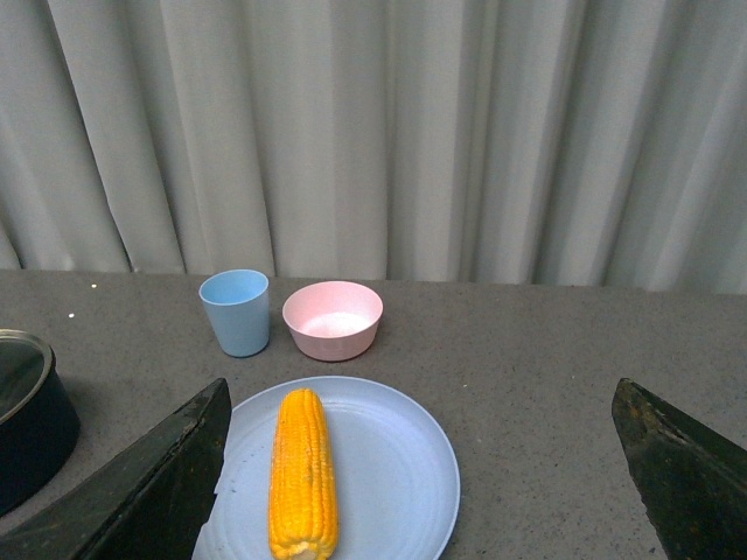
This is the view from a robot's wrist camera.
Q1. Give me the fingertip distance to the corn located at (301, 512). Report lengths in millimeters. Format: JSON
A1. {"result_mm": 270}

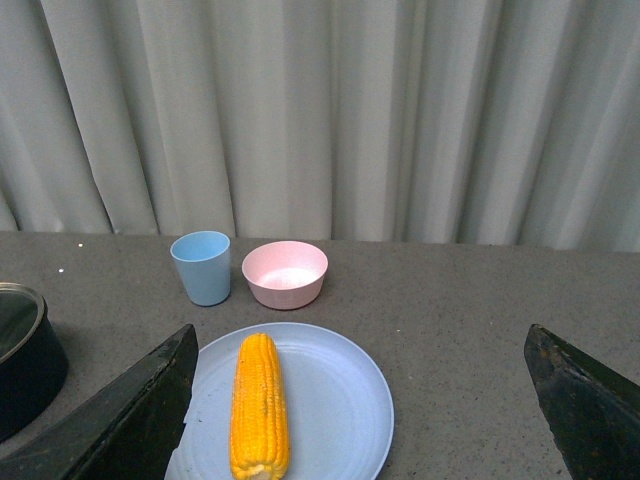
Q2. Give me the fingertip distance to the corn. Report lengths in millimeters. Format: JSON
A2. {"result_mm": 272}

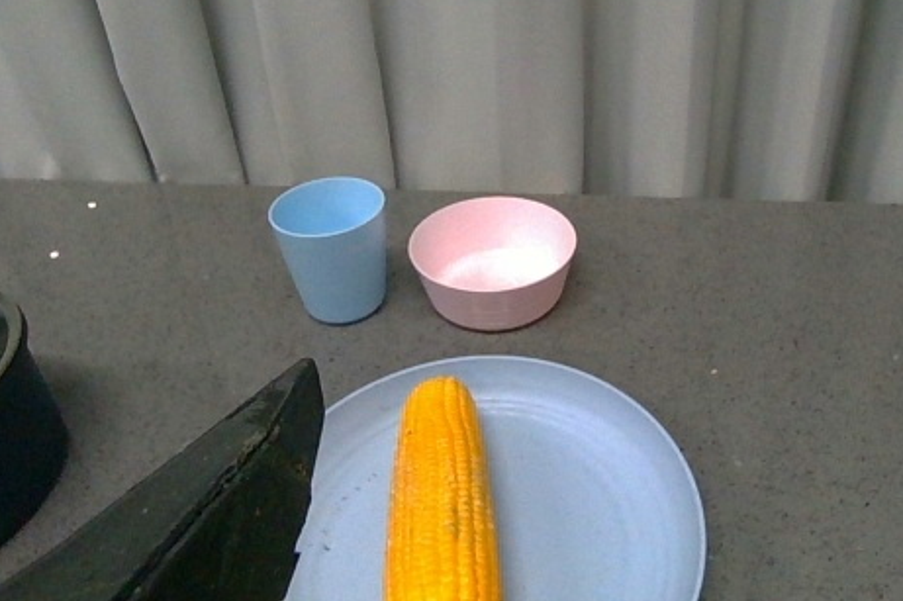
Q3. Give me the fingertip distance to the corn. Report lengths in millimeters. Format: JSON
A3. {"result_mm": 273}

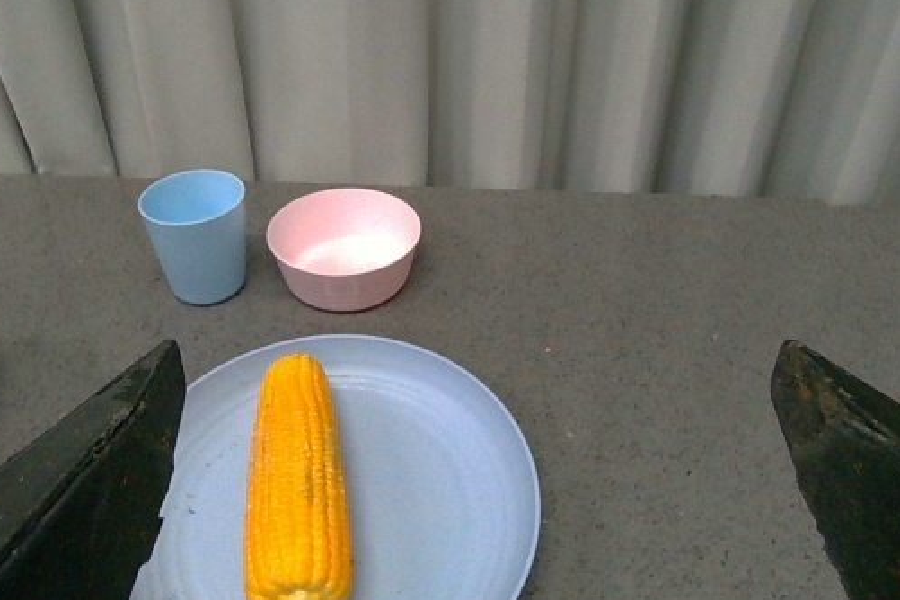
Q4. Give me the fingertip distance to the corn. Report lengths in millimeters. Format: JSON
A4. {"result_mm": 271}

